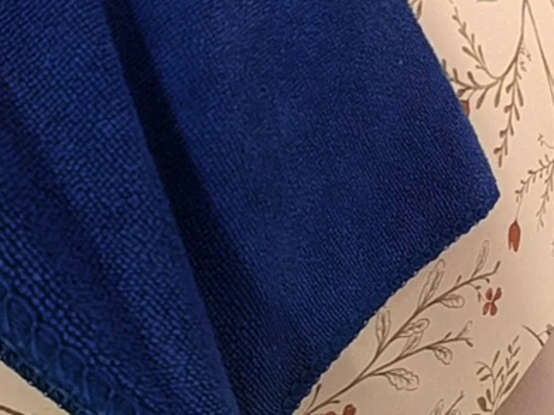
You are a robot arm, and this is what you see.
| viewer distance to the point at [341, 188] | 123 mm |
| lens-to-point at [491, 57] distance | 155 mm |
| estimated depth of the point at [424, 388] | 158 mm |
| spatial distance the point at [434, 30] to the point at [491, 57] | 30 mm |
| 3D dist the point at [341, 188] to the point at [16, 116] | 79 mm |
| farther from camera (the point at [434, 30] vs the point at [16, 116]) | The point at [434, 30] |
